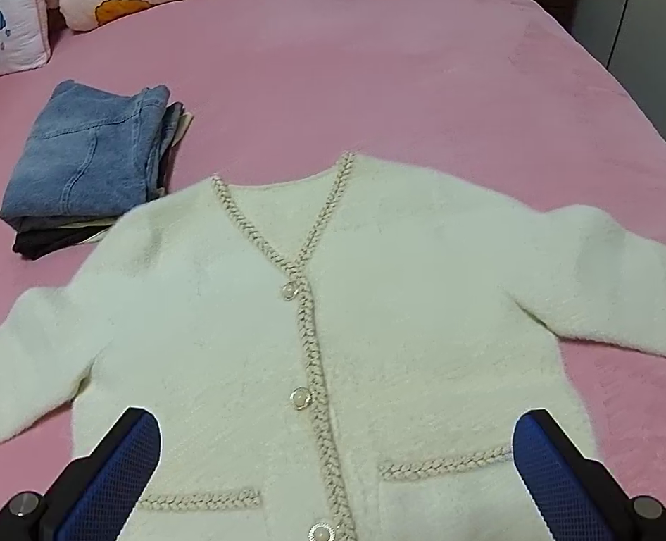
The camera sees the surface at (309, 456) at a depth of 379 mm.
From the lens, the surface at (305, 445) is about 385 mm away.
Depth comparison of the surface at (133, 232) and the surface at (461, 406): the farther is the surface at (133, 232).
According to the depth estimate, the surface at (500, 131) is 620 mm from the camera.
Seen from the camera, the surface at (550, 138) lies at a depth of 606 mm.
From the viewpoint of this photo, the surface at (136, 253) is 529 mm away.
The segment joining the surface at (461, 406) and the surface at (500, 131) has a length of 438 mm.
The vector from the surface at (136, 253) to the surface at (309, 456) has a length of 342 mm.
